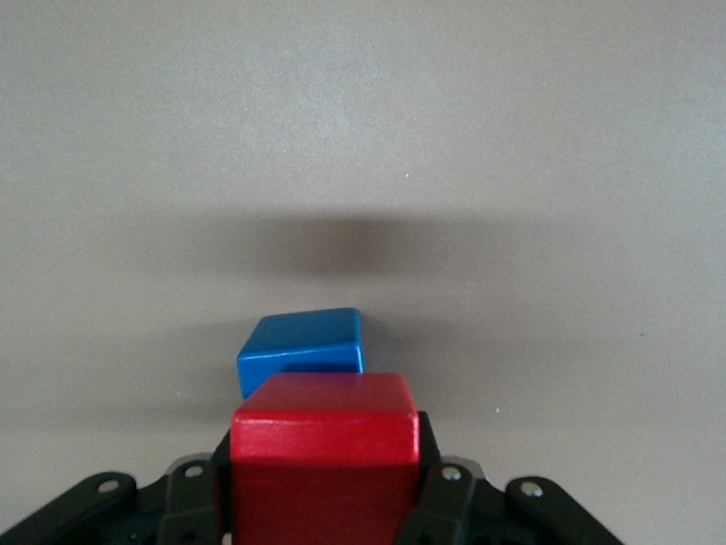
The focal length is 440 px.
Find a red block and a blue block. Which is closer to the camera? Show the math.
Red block: pixel (326, 442), depth ≈ 11.7 cm
Blue block: pixel (319, 341), depth ≈ 17.8 cm
Compare the depths: 11.7 < 17.8
Closer: red block
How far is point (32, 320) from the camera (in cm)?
21.2
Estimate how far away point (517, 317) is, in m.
0.22
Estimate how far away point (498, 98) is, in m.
0.20
